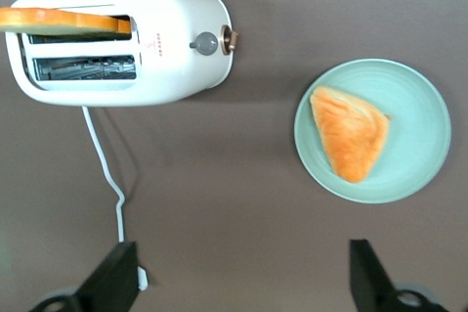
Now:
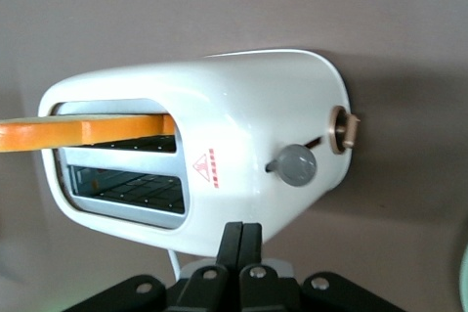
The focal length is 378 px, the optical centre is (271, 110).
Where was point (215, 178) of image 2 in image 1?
[160, 50]
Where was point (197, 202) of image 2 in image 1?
[147, 68]
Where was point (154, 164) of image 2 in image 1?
[112, 49]
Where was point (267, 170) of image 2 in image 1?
[190, 47]
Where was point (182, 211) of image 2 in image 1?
[134, 77]
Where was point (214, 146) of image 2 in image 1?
[160, 31]
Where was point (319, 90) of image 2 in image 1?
[214, 13]
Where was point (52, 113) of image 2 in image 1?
hidden
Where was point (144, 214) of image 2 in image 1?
[103, 84]
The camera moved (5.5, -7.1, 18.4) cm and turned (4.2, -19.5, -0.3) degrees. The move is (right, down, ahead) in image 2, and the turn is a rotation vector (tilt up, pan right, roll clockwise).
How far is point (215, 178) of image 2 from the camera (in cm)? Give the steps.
In image 1: (160, 50)
Lens distortion: small
Without the rotation = (160, 50) rotated by (-4.2, 19.5, 0.3) degrees = (292, 80)
Parallax in y = 80 - 178 = -98 px
Pixels from centre = 80 - 110 = -30 px
Depth = (focal length * move down - pixels from centre * move ahead) / parallax = (378 * (-7.1) - (-30) * 18.4) / (-98) = (-2683.8 - (-552)) / (-98) = -2131.8 / (-98) = 21.8 cm
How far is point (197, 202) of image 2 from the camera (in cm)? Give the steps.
In image 1: (147, 68)
Lens distortion: small
Without the rotation = (147, 68) rotated by (-4.2, 19.5, 0.3) degrees = (280, 97)
Parallax in y = 97 - 202 = -105 px
Pixels from centre = 97 - 110 = -13 px
Depth = (focal length * move down - pixels from centre * move ahead) / parallax = (378 * (-7.1) - (-13) * 18.4) / (-105) = (-2683.8 - (-239.2)) / (-105) = -2444.6 / (-105) = 23.3 cm
